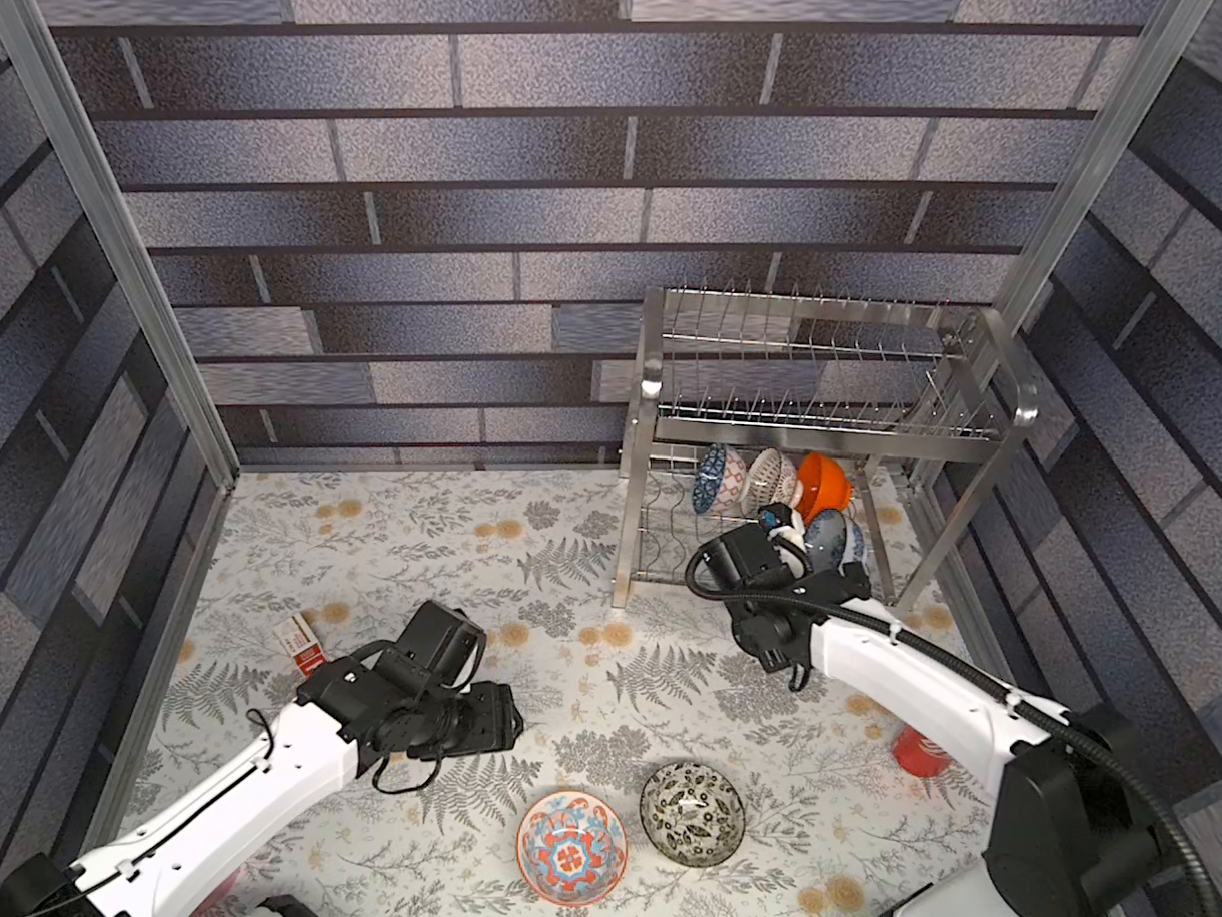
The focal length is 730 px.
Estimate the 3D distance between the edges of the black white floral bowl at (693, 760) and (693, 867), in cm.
11.7
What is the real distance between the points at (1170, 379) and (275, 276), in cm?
108.2
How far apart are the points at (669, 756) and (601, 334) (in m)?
0.605
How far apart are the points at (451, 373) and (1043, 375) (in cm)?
83.4
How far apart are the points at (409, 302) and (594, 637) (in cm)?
54.6
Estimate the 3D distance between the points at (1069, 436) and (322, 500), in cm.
107.3
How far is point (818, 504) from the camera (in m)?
1.058
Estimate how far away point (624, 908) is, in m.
0.807
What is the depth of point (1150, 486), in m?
0.802
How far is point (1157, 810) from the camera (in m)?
0.398
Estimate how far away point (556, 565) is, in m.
1.112
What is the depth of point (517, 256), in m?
0.988
